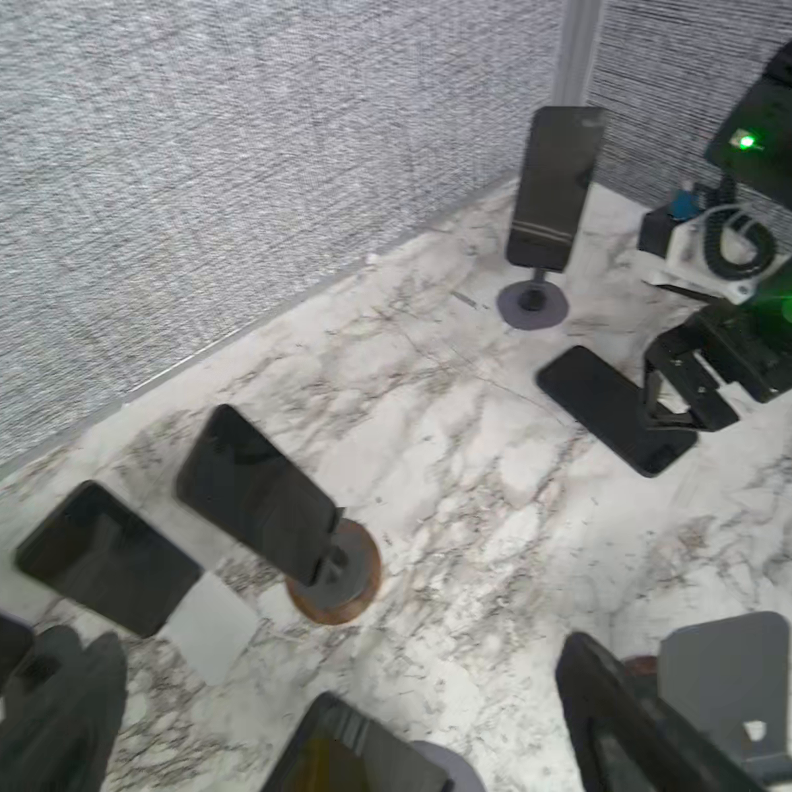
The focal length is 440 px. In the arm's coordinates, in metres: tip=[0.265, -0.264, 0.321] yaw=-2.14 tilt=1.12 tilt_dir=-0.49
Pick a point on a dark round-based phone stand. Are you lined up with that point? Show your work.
Dark round-based phone stand: at (338, 598)
Going straight down, the gripper lands at: (401, 736)
Offset right in the picture ≈ -0.046 m
Offset up in the picture ≈ 0.095 m
Picture right, in the arm's axes = (cos(yaw), sin(yaw)) = (cos(-2.14), sin(-2.14)) = (-0.539, -0.842)
Picture up, in the arm's axes = (-sin(yaw), cos(yaw)) = (0.842, -0.539)
Move = offset right * picture right + offset up * picture up = -0.046 * (-0.539, -0.842) + 0.095 * (0.842, -0.539) = (0.105, -0.012) m
Target = tip + move = (0.265, -0.264) + (0.105, -0.012) = (0.370, -0.276) m
Length of the move = sqrt(0.105^2 + (-0.012)^2) = 0.106 m
Lined up (within 0.02 m)? 0.106 >= 0.02, so no
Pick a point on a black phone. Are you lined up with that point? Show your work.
Black phone: at (96, 554)
Going straight down, the gripper lands at: (401, 736)
Offset right in the picture ≈ -0.211 m
Offset up in the picture ≈ 0.102 m
Picture right, in the arm's axes = (cos(yaw), sin(yaw)) = (cos(-2.14), sin(-2.14)) = (-0.539, -0.842)
Picture up, in the arm's axes = (-sin(yaw), cos(yaw)) = (0.842, -0.539)
Move = offset right * picture right + offset up * picture up = -0.211 * (-0.539, -0.842) + 0.102 * (0.842, -0.539) = (0.200, 0.123) m
Target = tip + move = (0.265, -0.264) + (0.200, 0.123) = (0.465, -0.141) m
Length of the move = sqrt(0.200^2 + 0.123^2) = 0.235 m
Lined up (within 0.02 m)? 0.235 >= 0.02, so no
